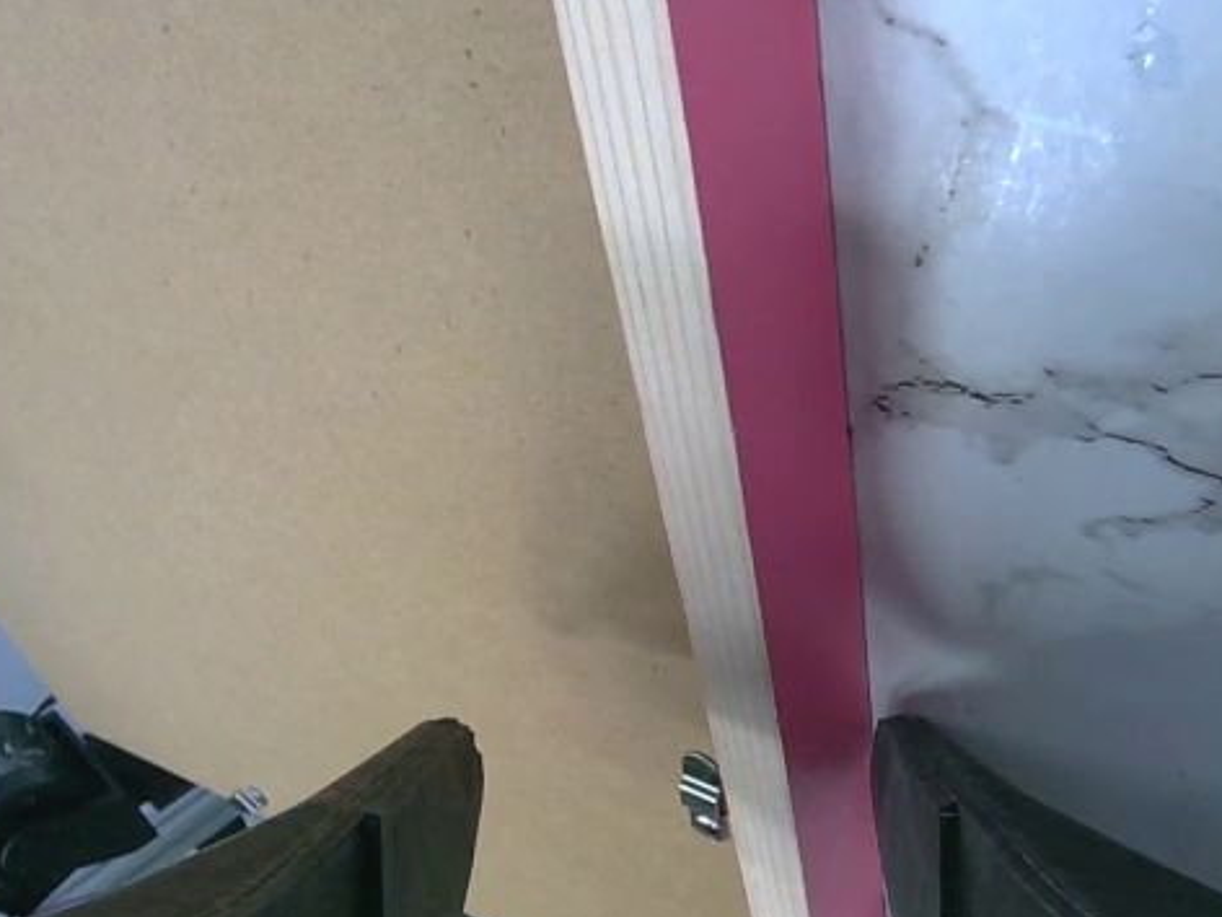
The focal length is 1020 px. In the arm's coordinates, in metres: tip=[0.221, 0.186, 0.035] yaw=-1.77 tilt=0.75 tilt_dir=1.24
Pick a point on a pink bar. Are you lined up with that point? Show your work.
Pink bar: pixel (744, 29)
Spot straight below the gripper: (713, 707)
Offset right in the picture ≈ 0.001 m
Offset up in the picture ≈ 0.091 m
Picture right, in the arm's axes = (cos(yaw), sin(yaw)) = (cos(-1.77), sin(-1.77)) = (-0.198, -0.980)
Picture up, in the arm's axes = (-sin(yaw), cos(yaw)) = (0.980, -0.198)
Move = offset right × picture right + offset up × picture up = 0.001 × (-0.198, -0.980) + 0.091 × (0.980, -0.198) = (0.089, -0.019) m
Goal = tip + move = (0.221, 0.186) + (0.089, -0.019) = (0.310, 0.167) m
Distance to move = √(0.089² + (-0.019)²) = 0.091 m
Lined up (within 0.02 m)? 0.091 ≥ 0.02, so no
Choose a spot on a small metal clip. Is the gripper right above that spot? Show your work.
Small metal clip: pixel (697, 786)
Spot straight below the gripper: (713, 707)
Offset right in the picture ≈ -0.003 m
Offset up in the picture ≈ -0.023 m
Picture right, in the arm's axes = (cos(yaw), sin(yaw)) = (cos(-1.77), sin(-1.77)) = (-0.198, -0.980)
Picture up, in the arm's axes = (-sin(yaw), cos(yaw)) = (0.980, -0.198)
Move = offset right × picture right + offset up × picture up = -0.003 × (-0.198, -0.980) + (-0.023) × (0.980, -0.198) = (-0.022, 0.007) m
Goal = tip + move = (0.221, 0.186) + (-0.022, 0.007) = (0.199, 0.193) m
Distance to move = √((-0.022)² + 0.007²) = 0.023 m
Lined up (within 0.02 m)? 0.023 ≥ 0.02, so no
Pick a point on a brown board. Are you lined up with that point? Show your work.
Brown board: pixel (260, 410)
Spot straight below the gripper: (713, 707)
Offset right in the picture ≈ -0.102 m
Offset up in the picture ≈ 0.014 m
Picture right, in the arm's axes = (cos(yaw), sin(yaw)) = (cos(-1.77), sin(-1.77)) = (-0.198, -0.980)
Picture up, in the arm's axes = (-sin(yaw), cos(yaw)) = (0.980, -0.198)
Move = offset right × picture right + offset up × picture up = -0.102 × (-0.198, -0.980) + 0.014 × (0.980, -0.198) = (0.034, 0.097) m
Goal = tip + move = (0.221, 0.186) + (0.034, 0.097) = (0.255, 0.283) m
Distance to move = √(0.034² + 0.097²) = 0.103 m
Lined up (within 0.02 m)? 0.103 ≥ 0.02, so no
